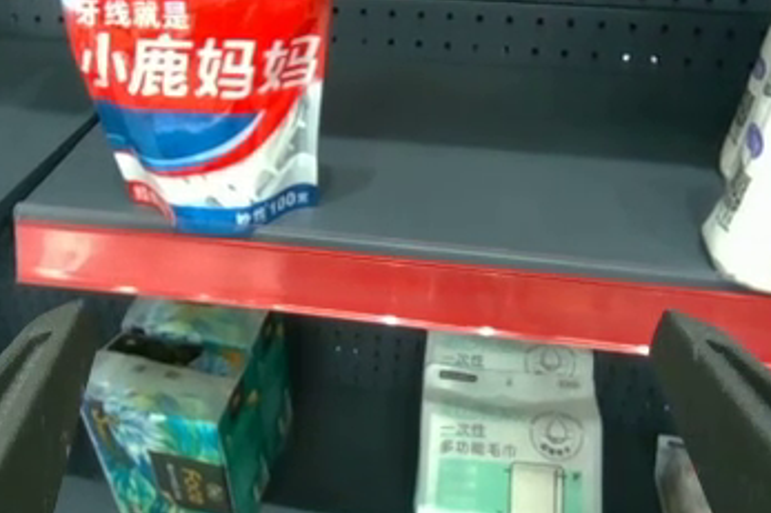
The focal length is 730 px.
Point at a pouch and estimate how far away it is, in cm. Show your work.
Pixel: (205, 76)
Edge pixels: (89, 94), (321, 94)
Size in the image = 321 - 89 = 232 px
Actual size ≈ 12.4 cm
Depth = focal length * actual size / size in the image = 730 * 12.4 / 232 = 39.0 cm
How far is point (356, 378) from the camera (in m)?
0.837
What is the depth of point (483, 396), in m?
0.694
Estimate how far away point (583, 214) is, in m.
0.436
